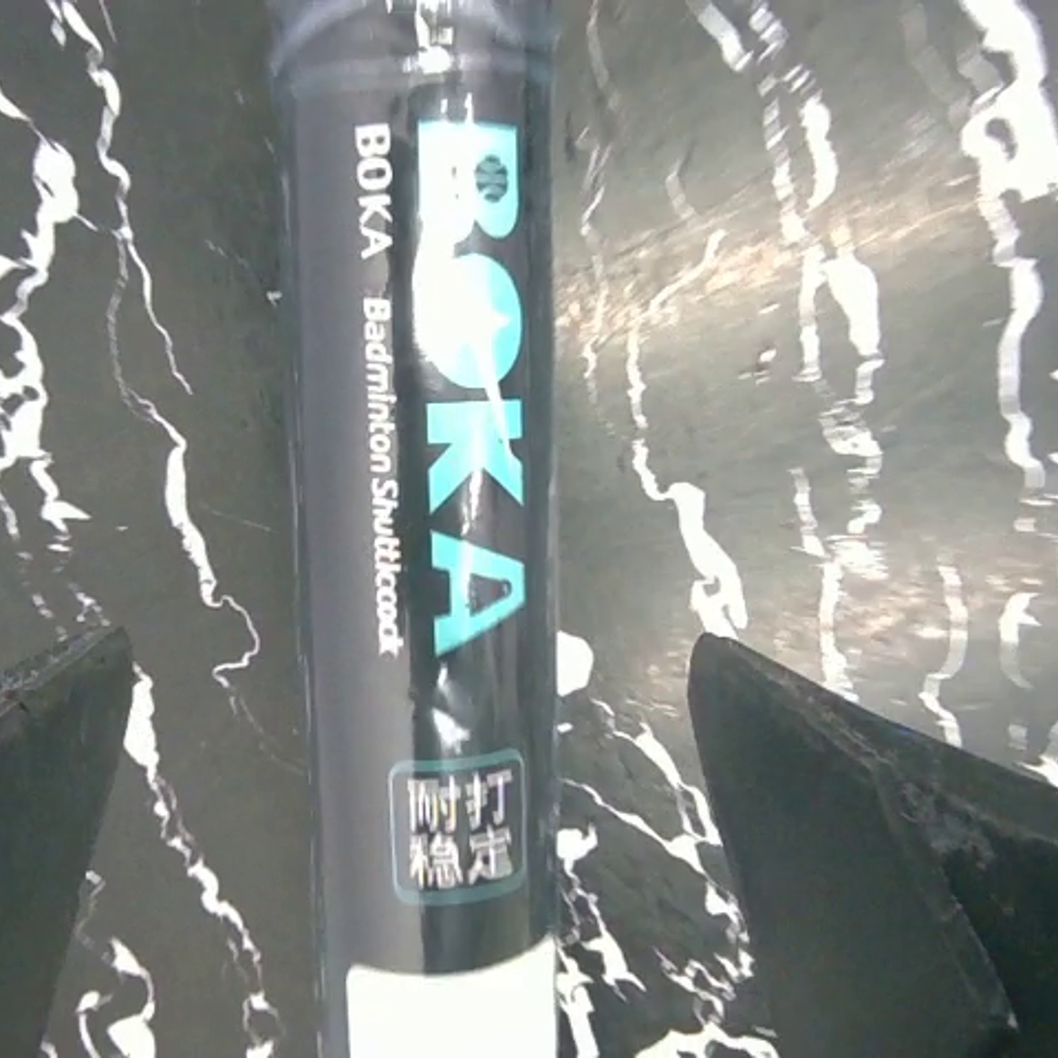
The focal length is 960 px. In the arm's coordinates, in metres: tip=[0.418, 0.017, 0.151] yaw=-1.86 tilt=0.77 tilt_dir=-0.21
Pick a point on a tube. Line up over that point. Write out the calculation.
Tube: at (408, 76)
Where the gripper would land: (434, 581)
Gap right in the picture ≈ -0.006 m
Gap up in the picture ≈ 0.109 m
Picture right, in the arm's axes = (cos(yaw), sin(yaw)) = (cos(-1.86), sin(-1.86)) = (-0.285, -0.958)
Picture up, in the arm's axes = (-sin(yaw), cos(yaw)) = (0.958, -0.285)
Move = gap right × picture right + gap up × picture up = -0.006 × (-0.285, -0.958) + 0.109 × (0.958, -0.285) = (0.106, -0.025) m
Target = tip + move = (0.418, 0.017) + (0.106, -0.025) = (0.524, -0.008) m
Distance to move = √(0.106² + (-0.025)²) = 0.109 m
Already lined up (within 0.02 m)? 0.109 ≥ 0.02, so no
